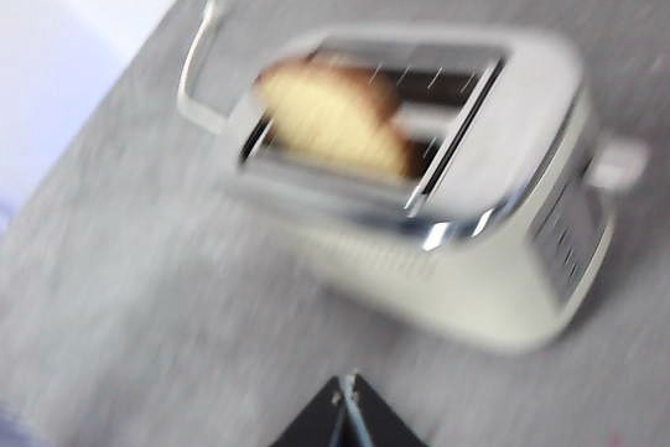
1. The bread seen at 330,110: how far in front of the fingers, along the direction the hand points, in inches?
9.1 in
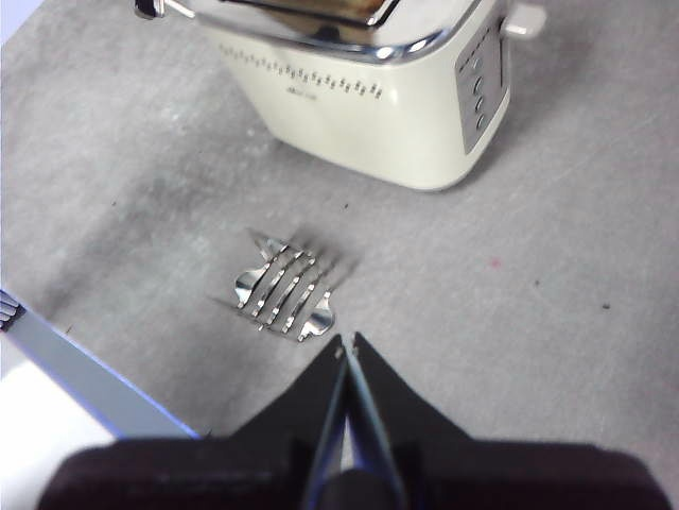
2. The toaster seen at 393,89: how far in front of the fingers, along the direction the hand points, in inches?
9.6 in
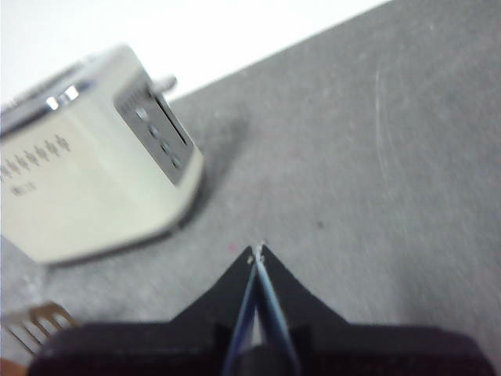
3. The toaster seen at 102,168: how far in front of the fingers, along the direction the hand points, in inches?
8.5 in
